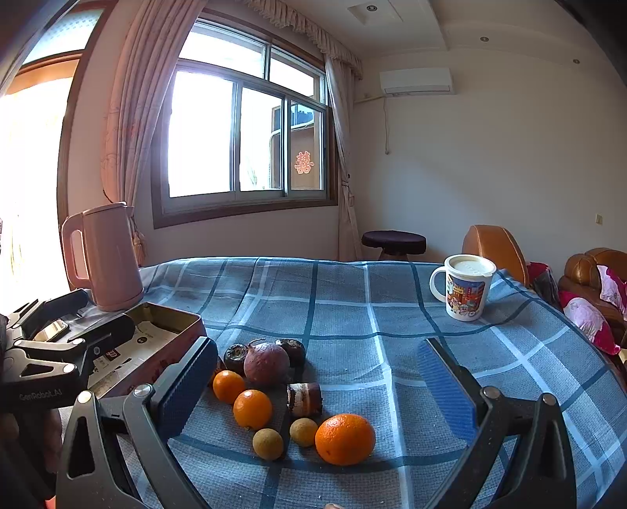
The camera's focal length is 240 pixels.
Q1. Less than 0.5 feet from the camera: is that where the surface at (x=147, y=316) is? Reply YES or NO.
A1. NO.

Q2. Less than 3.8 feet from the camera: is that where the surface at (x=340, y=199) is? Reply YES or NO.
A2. NO.

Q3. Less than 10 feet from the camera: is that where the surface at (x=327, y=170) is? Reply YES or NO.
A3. YES.

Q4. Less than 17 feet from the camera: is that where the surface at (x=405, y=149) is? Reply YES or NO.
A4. YES.

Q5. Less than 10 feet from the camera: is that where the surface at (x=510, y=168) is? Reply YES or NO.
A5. YES.

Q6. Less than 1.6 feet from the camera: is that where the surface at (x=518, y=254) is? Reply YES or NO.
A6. NO.

